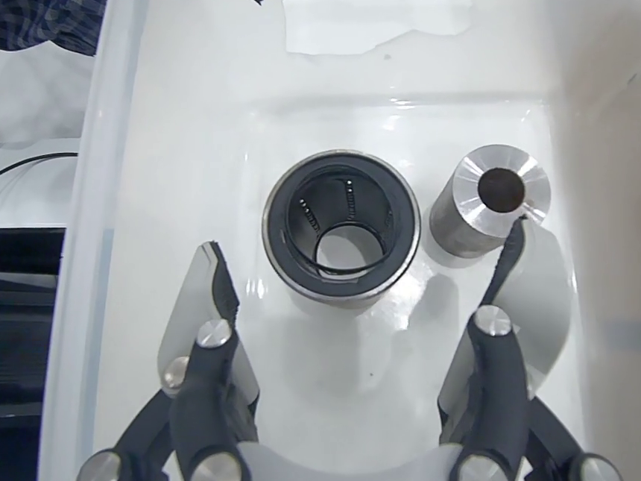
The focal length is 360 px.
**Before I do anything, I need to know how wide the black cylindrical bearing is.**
About 5.1 centimetres.

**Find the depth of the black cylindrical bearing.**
About 13.5 centimetres.

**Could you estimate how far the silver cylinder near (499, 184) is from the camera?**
About 13.8 centimetres.

